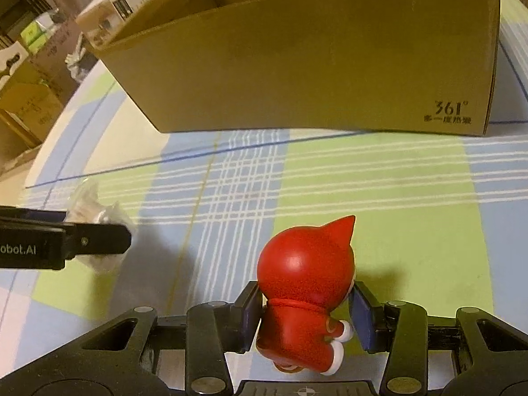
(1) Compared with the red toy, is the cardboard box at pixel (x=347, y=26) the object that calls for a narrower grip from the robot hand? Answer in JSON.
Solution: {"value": "no"}
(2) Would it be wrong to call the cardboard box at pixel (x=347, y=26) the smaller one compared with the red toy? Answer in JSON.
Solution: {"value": "yes"}
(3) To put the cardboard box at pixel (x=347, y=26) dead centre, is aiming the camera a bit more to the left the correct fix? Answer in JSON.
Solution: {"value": "no"}
